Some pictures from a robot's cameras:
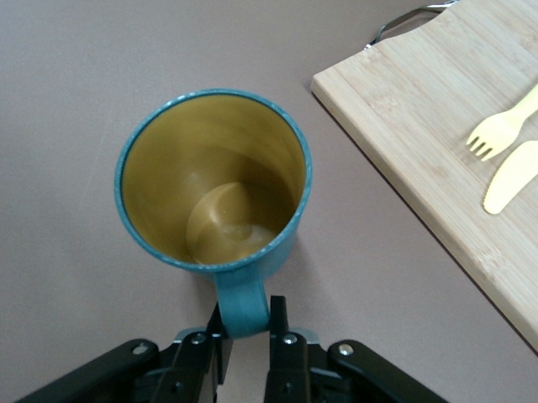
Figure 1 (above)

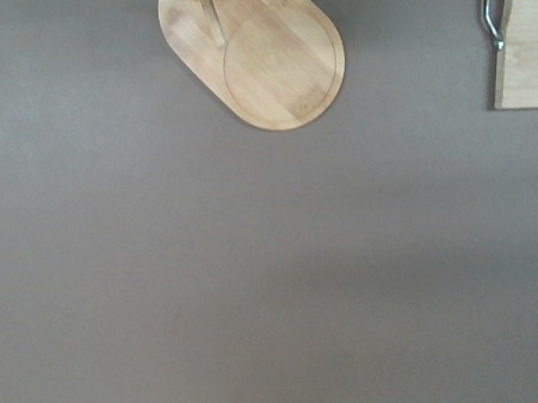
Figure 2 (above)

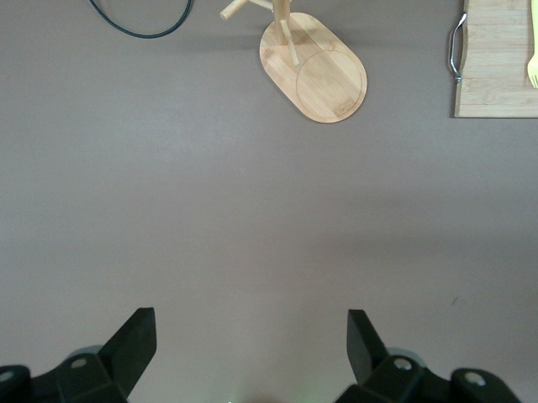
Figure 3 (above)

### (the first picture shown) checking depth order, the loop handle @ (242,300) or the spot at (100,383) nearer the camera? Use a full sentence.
Out of the loop handle @ (242,300) and the spot at (100,383), closest to the camera is the spot at (100,383).

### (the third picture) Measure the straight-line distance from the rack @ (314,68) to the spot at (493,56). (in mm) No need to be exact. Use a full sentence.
The straight-line distance between the rack @ (314,68) and the spot at (493,56) is 312 millimeters.

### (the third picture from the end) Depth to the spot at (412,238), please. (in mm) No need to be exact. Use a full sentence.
The estimated depth of the spot at (412,238) from the camera is 231 millimeters.

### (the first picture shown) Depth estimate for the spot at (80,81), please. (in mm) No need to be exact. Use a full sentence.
From where the picture was taken, the spot at (80,81) is about 275 millimeters away.

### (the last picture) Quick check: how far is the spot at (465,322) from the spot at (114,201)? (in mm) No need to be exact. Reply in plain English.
Straight-line distance, the spot at (465,322) to the spot at (114,201): 754 millimeters.

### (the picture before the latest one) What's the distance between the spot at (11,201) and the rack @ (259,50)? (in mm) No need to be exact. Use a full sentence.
Between the spot at (11,201) and the rack @ (259,50), the distance is 326 millimeters.

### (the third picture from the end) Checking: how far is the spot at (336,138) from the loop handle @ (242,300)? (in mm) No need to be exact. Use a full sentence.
The real-world distance between the spot at (336,138) and the loop handle @ (242,300) is approximately 171 millimeters.

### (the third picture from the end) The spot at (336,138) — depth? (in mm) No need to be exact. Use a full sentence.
The spot at (336,138) appears at a camera distance of 260 millimeters.

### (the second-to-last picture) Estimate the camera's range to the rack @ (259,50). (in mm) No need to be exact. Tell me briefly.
The camera is separated from the rack @ (259,50) by 594 millimeters.

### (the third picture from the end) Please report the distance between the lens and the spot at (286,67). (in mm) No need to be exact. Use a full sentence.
The photo places the spot at (286,67) at a depth of 286 millimeters.

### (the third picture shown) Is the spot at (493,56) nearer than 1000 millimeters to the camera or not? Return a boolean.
true

